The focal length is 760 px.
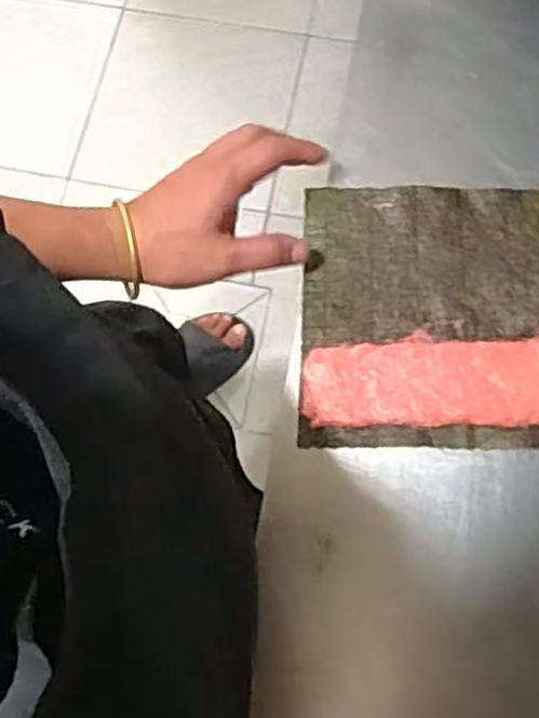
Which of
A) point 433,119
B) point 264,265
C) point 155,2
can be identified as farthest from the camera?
point 155,2

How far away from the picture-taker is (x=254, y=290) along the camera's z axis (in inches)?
53.10

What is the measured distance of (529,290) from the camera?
1.726 ft

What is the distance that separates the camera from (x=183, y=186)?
0.501 metres

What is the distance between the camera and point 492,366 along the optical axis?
51.3 centimetres

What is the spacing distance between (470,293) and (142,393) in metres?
0.287

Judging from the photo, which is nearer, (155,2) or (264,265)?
(264,265)

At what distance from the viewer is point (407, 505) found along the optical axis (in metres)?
0.524

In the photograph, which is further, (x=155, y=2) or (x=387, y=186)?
(x=155, y=2)

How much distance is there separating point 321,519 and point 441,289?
17.5cm

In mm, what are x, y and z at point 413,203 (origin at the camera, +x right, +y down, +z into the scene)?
(106, -116, 544)

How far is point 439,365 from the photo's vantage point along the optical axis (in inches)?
20.36

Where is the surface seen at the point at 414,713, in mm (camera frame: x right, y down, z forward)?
(91, 210, 510)

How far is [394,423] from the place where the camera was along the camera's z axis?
0.517 meters

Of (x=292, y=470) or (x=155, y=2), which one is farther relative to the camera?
(x=155, y=2)

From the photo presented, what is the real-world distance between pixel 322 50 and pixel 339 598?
1258mm

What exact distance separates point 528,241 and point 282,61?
102.1 centimetres

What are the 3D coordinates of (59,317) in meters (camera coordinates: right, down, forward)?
(-0.086, -0.019, 0.323)

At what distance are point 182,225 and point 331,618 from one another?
0.266 m

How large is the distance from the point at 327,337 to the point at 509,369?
124mm

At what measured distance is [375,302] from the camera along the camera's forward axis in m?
0.536

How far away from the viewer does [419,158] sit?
1.817ft

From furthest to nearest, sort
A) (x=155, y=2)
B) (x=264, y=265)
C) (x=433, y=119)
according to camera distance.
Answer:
(x=155, y=2)
(x=433, y=119)
(x=264, y=265)
